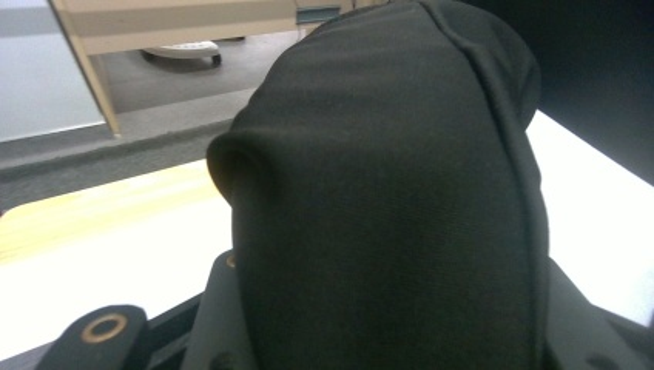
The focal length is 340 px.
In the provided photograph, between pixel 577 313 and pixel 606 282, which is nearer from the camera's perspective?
pixel 577 313

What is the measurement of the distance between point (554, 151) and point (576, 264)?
0.710 ft

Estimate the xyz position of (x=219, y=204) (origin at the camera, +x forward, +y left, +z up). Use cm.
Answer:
(38.5, 12.4, -2.2)

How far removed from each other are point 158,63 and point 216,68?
0.295m

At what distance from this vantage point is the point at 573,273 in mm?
373

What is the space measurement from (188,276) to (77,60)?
44.87 inches

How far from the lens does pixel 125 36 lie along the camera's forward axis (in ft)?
3.719

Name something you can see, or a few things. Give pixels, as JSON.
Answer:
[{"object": "cloth", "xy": [386, 201]}]

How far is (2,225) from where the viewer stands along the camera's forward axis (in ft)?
1.166

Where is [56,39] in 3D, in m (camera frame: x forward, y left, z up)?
(1.017, 0.830, 0.448)

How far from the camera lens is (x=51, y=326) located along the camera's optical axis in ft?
0.914

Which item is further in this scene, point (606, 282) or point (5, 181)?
point (5, 181)

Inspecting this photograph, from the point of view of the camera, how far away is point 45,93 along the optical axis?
3.622ft

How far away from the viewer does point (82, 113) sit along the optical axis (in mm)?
1209

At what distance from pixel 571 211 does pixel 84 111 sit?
1460 mm

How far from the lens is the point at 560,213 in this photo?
435 millimetres

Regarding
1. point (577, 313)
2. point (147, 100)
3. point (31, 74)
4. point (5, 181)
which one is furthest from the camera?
point (147, 100)

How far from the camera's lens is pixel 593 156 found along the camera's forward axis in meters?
0.529
